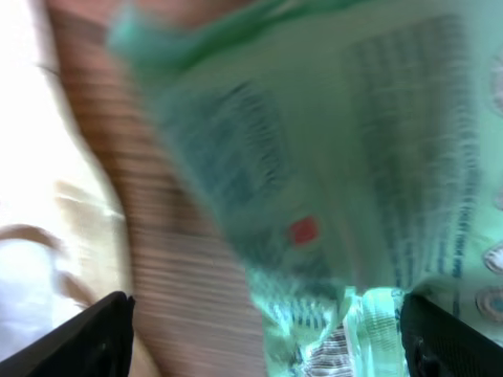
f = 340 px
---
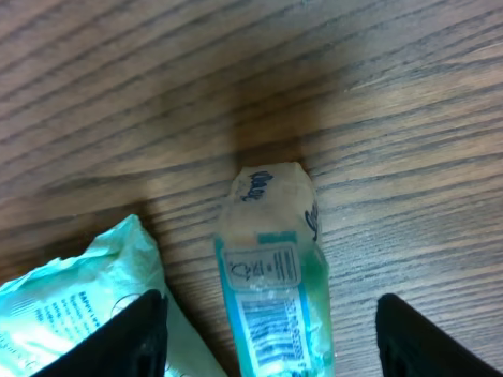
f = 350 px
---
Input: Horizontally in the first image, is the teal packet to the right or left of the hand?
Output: right
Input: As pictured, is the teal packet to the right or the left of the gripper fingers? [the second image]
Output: left
